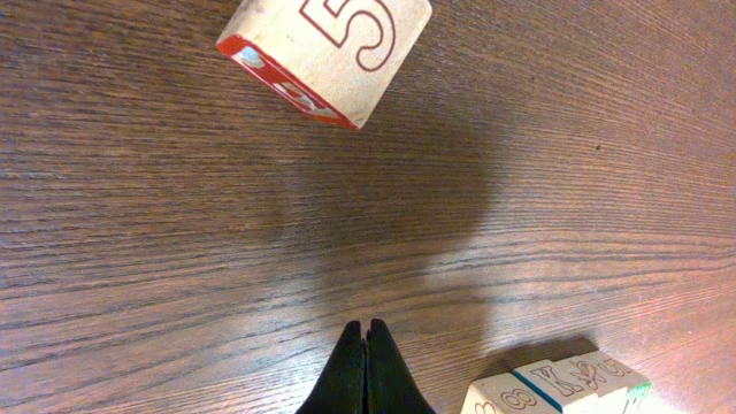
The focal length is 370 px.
**Question:** How far away from the viewer does pixel column 556, row 25 sit?
A: 8.8 cm
B: 14.3 cm
**Answer:** B

**Question:** How far away from the viewer does pixel column 247, row 262 sit?
A: 10.7 cm
B: 20.9 cm
C: 40.7 cm
D: 5.5 cm
**Answer:** A

**Question:** How far away from the viewer does pixel column 139, row 182 sit?
A: 8.8 cm
B: 15.3 cm
**Answer:** A

**Question:** How far away from the viewer does pixel column 182, row 122 sit?
A: 4.4 cm
B: 2.2 cm
C: 18.1 cm
D: 9.0 cm
**Answer:** D

